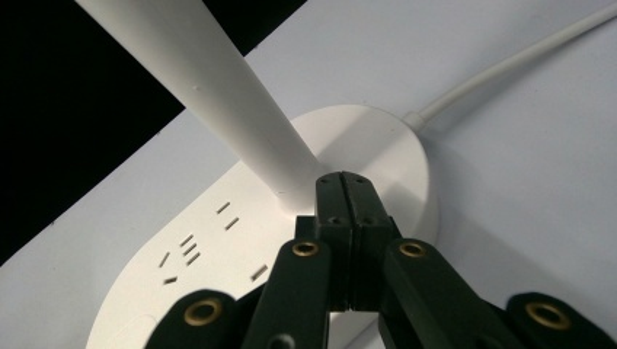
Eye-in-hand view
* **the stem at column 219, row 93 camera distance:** 3 inches.
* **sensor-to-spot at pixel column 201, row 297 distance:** 2 inches.
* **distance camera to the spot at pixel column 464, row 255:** 5 inches.
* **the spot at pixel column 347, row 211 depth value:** 3 inches.
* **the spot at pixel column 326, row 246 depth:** 3 inches.
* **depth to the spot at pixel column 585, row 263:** 4 inches.
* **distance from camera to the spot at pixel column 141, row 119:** 14 inches.
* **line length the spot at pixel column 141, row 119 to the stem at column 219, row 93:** 12 inches.
